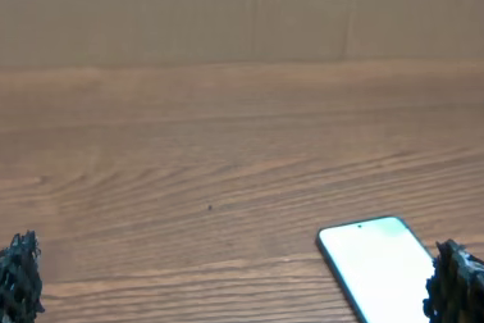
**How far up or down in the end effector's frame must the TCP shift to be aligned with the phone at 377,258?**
It's 15.3 cm down in the gripper's frame.

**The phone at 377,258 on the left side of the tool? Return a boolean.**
False

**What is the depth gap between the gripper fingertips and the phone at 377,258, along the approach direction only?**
Close to 15.9 cm.

